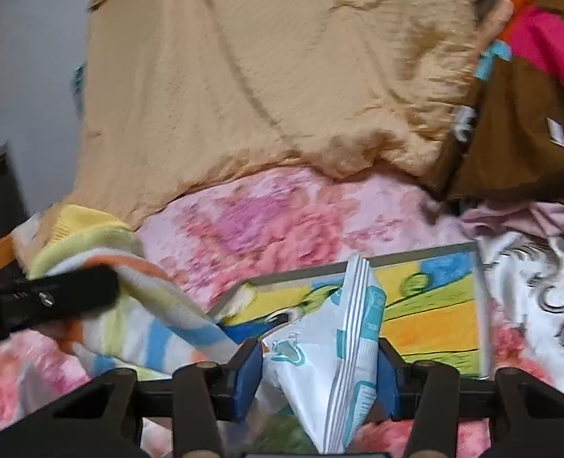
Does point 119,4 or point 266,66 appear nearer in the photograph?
point 266,66

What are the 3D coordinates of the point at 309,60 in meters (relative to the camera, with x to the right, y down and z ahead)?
(0.062, -0.414, 0.885)

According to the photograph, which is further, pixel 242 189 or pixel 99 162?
pixel 99 162

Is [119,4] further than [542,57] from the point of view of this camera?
Yes

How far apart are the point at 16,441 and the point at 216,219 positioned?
2.257 ft

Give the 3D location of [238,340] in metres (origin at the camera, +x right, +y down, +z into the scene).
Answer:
(-0.057, 0.143, 0.484)

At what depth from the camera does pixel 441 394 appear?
75 millimetres

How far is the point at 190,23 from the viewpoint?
967mm

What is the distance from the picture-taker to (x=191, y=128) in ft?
2.910

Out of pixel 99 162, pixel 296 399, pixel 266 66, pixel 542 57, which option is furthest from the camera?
pixel 99 162

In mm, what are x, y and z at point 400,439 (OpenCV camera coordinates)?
(85, 155, 246)

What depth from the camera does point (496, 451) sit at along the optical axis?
0.158 feet

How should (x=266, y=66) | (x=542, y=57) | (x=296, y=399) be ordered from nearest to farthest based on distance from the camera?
(x=296, y=399) < (x=542, y=57) < (x=266, y=66)

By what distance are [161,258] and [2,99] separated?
141.1 cm

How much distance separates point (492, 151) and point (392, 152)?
0.756 ft

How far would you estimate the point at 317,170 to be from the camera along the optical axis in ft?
2.393

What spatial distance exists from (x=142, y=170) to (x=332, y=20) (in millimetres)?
610

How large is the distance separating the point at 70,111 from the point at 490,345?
1.547m

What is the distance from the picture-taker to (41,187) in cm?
143.5

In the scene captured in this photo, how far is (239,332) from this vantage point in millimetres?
504

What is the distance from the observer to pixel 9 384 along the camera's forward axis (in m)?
0.392

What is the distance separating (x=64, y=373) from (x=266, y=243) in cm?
39.1

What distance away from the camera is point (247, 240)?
684 millimetres
